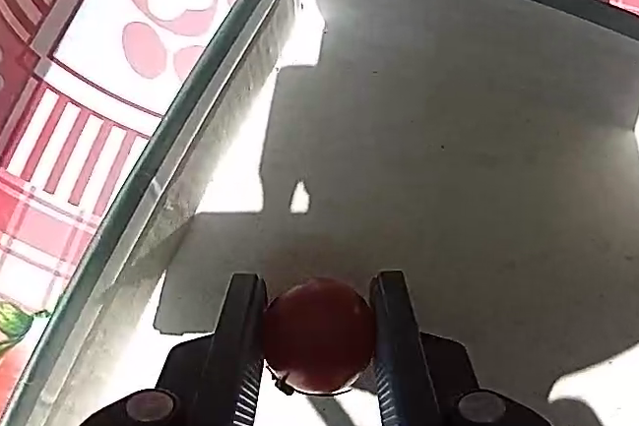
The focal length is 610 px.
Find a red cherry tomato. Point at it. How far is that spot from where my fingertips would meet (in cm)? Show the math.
Where the fingertips would meet: pixel (318, 293), depth ≈ 13.1 cm
Red cherry tomato: pixel (316, 331), depth ≈ 10.9 cm
Ahead = object depth - fingertip depth = 10.9 - 13.1 = -2.2 cm
Right of the fingertips ≈ 0.0 cm
Down from the fingertips ≈ 0.2 cm
Total distance = √(ahead² + right² + down²) = √((-2.2)² + 0.0² + 0.2²) = 2.2 cm
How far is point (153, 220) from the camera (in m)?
0.119
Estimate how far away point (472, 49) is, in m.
0.148
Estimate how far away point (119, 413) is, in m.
0.074
